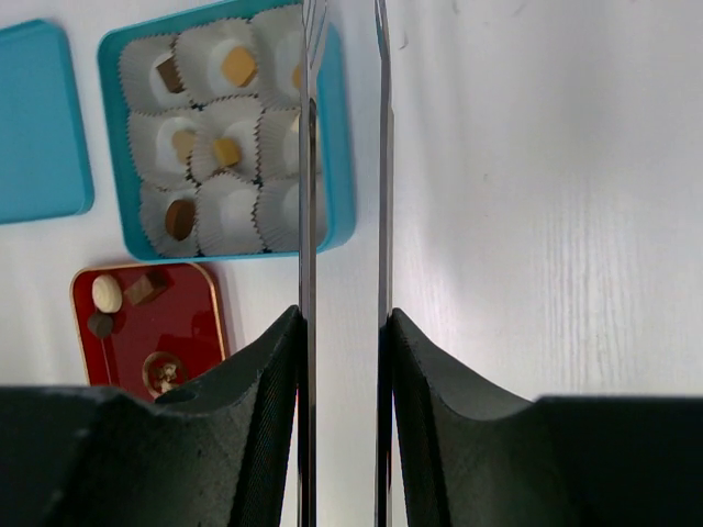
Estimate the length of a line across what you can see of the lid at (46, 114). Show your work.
Real span ~ 18.8 cm
Edge pixels: (46, 22), (46, 217)
Span in the image = 217 - 22 = 195 px
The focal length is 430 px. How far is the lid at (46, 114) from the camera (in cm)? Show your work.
Distance from the camera = focal length * real span / span in the image = 430 * 18.8 / 195 = 41.5 cm
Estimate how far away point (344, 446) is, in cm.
38.8
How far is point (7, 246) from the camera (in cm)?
46.7
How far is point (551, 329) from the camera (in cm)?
32.4
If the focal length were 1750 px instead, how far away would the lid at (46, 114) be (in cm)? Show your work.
Distance from the camera = focal length * real span / span in the image = 1750 * 18.8 / 195 = 168.7 cm
